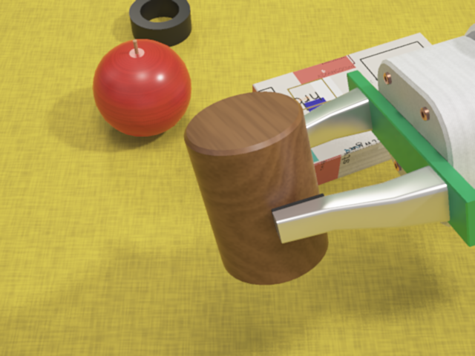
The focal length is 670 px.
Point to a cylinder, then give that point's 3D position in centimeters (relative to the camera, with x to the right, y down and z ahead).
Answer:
(253, 180), at (0.5, 0.1, 22.9)

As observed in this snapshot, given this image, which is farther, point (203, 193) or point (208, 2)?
point (208, 2)

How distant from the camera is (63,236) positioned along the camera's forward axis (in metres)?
0.424

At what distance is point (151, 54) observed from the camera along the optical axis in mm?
442

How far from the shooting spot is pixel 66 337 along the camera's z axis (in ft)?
1.246

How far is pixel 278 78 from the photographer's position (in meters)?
0.481

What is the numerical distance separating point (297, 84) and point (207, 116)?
0.237 m

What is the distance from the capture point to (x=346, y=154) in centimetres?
43.5

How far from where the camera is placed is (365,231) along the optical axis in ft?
1.392

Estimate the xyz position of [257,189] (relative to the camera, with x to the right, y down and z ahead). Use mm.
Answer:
(7, 4, 231)

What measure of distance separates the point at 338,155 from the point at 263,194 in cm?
20.9

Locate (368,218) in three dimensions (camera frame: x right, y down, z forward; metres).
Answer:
(0.045, 0.014, 0.228)

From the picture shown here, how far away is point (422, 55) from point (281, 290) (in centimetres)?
18.6

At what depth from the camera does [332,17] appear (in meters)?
0.564

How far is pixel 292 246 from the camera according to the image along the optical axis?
0.812 ft

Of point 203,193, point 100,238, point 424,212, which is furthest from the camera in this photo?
point 100,238

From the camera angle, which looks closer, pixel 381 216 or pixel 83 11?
pixel 381 216

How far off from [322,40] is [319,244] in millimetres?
322
